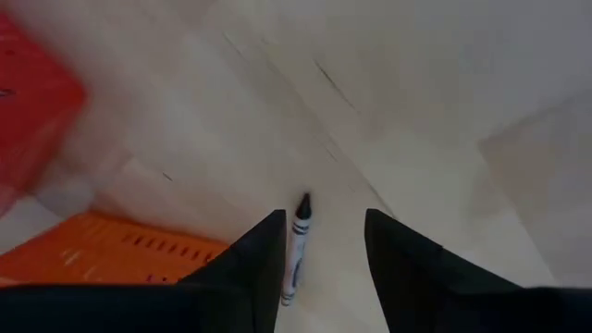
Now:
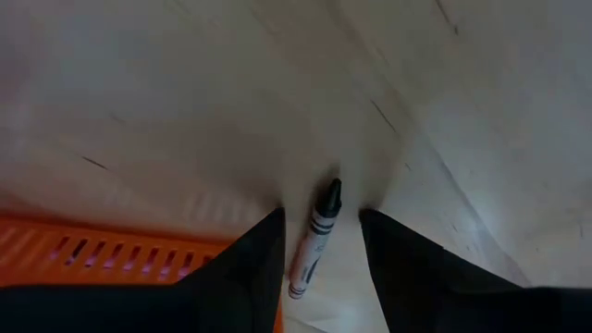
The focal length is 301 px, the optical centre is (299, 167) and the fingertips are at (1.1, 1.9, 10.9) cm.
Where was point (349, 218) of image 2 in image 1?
[320, 221]
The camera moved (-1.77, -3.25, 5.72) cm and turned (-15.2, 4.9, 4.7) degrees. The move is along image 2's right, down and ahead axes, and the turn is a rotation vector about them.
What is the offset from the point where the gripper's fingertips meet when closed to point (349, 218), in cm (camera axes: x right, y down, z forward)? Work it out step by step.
In image 1: (320, 221)
Lens distortion: small
With the camera's turn undone = (320, 221) rotated by (15.2, -4.9, -4.7) degrees = (295, 140)
Shift in y = 140 - 218 = -78 px
Pixels from centre = 140 - 167 = -27 px
Depth = (focal length * move down - pixels from centre * move ahead) / shift = (301 * (-3.25) - (-27) * 5.72) / (-78) = (-978.25 - (-154.44)) / (-78) = -823.81 / (-78) = 10.6 cm
Right of the camera = (x - centre x) * depth / focal length = (349 - 299) * 10.6 / 301 = 1.8 cm
Down from the camera = (y - centre y) * depth / focal length = (218 - 167) * 10.6 / 301 = 1.8 cm
Offset = (right, down, depth) - fingertips = (1.8, 1.8, 10.6) - (1.1, 1.9, 10.9) = (0.7, -0.1, -0.3) cm
Is that point where the fingertips would close? yes
